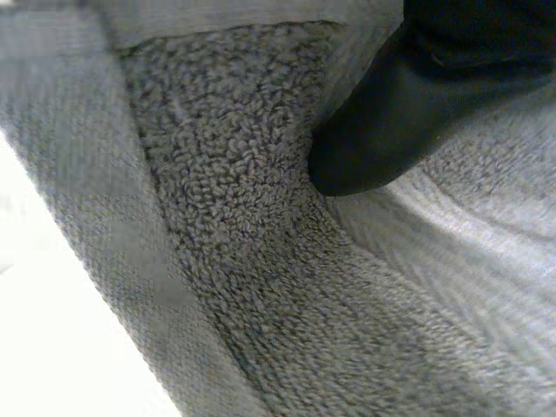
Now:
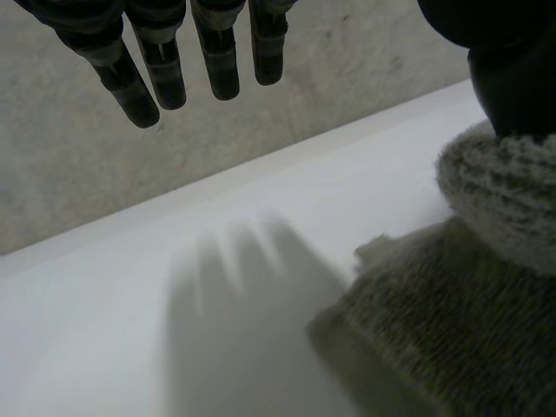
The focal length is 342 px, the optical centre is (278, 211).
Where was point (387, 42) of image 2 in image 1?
out of view
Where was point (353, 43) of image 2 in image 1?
out of view
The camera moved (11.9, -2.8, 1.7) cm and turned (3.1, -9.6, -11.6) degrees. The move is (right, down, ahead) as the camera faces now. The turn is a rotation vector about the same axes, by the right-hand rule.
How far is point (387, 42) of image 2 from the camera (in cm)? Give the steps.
Same point in image 1: out of view, so can't triangulate
Depth: about 58.9 cm
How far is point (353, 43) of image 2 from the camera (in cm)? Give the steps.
Same point in image 1: out of view, so can't triangulate
Depth: about 57.5 cm
